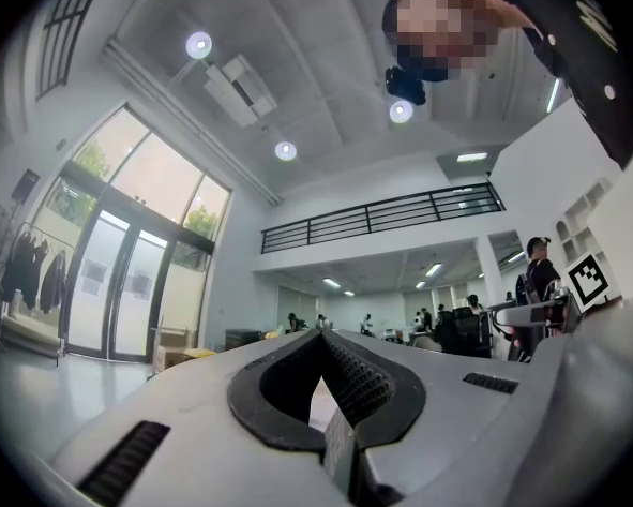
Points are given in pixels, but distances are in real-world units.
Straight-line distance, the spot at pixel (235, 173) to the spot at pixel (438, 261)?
19.8 feet
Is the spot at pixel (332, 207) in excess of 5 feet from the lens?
yes
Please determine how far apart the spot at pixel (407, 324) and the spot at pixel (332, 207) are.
18.7 feet
